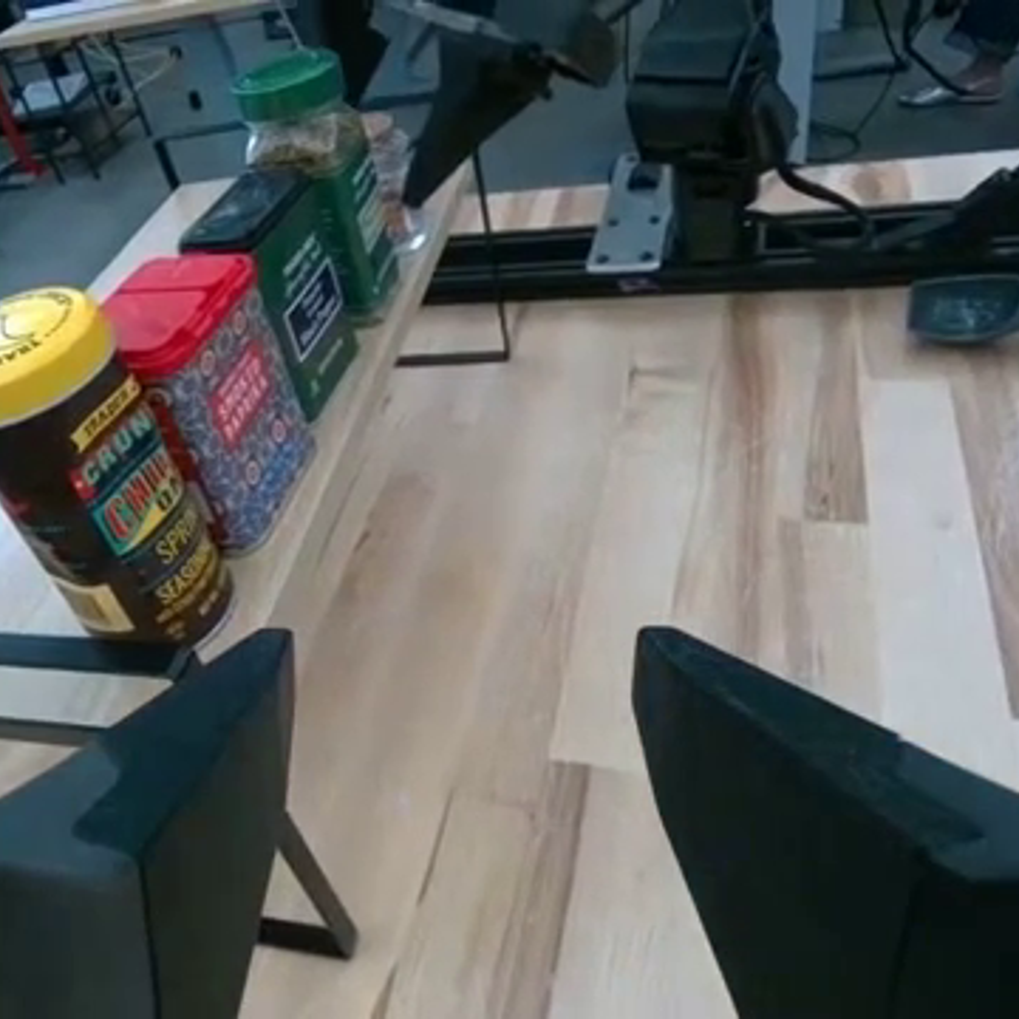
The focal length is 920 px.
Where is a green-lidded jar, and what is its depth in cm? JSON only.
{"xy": [309, 140], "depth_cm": 35.5}
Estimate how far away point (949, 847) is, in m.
0.06
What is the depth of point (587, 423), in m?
0.56
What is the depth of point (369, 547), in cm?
52.6
